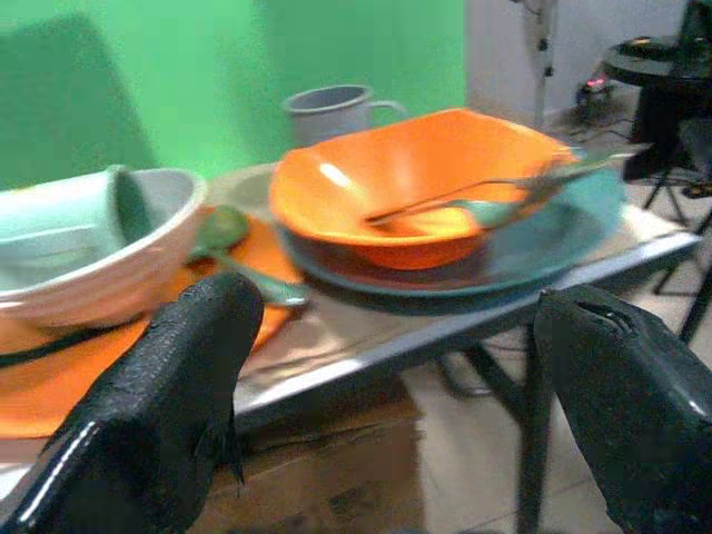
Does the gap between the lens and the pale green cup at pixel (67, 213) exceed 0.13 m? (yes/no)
Yes
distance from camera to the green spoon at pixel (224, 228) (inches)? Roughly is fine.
Close to 14 in.
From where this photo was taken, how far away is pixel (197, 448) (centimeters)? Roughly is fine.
7 cm or so.
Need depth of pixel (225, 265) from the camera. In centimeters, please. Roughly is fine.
Depth: 31 cm.
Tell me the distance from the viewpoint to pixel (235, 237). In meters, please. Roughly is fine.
0.35 m.
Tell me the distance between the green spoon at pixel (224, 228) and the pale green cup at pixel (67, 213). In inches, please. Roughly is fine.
The distance is about 4 in.
